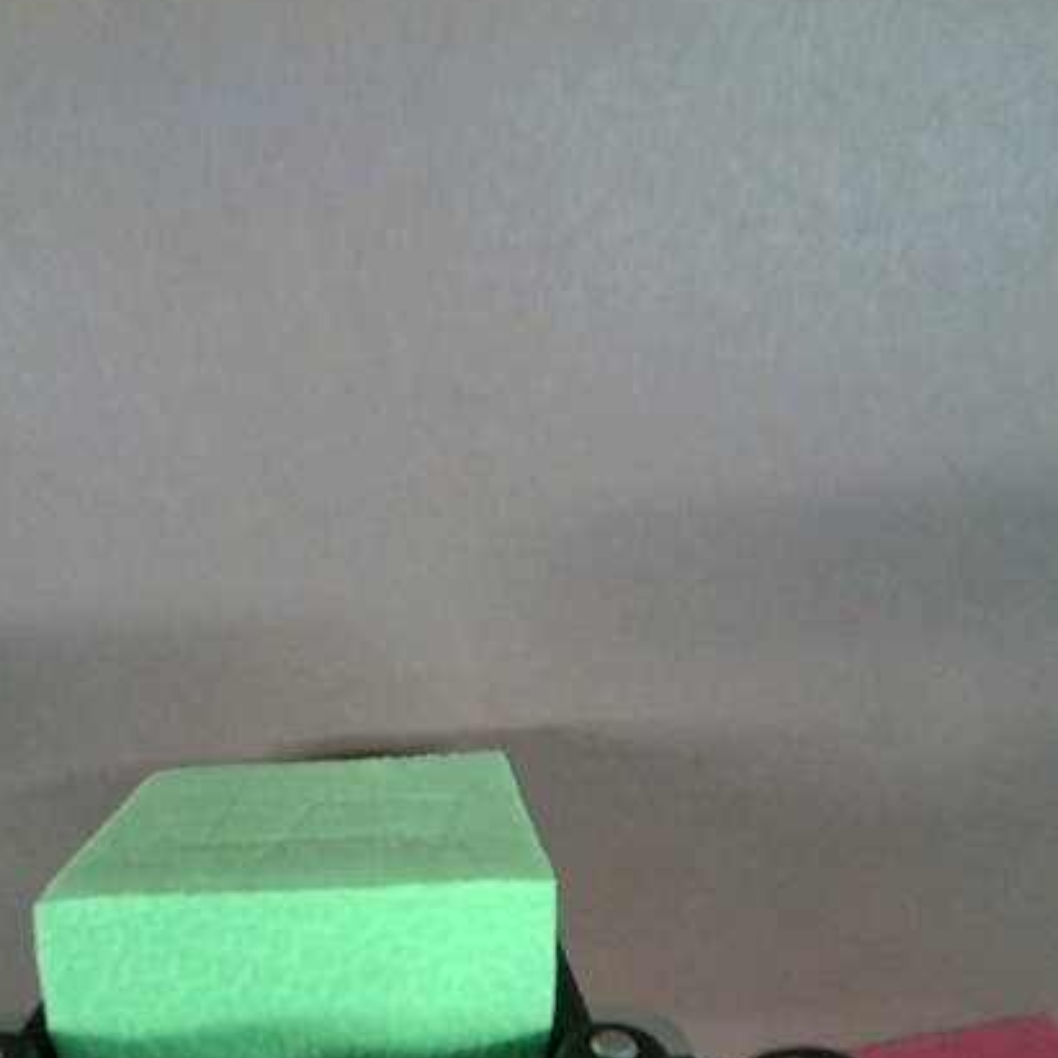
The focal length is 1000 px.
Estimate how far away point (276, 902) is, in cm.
11.1
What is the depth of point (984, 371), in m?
0.190
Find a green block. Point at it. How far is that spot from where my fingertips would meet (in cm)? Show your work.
Where the fingertips would meet: at (326, 946), depth ≈ 16.4 cm
Green block: at (297, 958), depth ≈ 11.1 cm
Forward = object depth − fingertip depth = 11.1 − 16.4 = -5.3 cm
Right of the fingertips ≈ 0.0 cm
Down from the fingertips ≈ -1.8 cm
Straight-line distance = √(forward² + right² + down²) = √((-5.3)² + 0.0² + (-1.8)²) = 5.6 cm
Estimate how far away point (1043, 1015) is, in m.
0.209
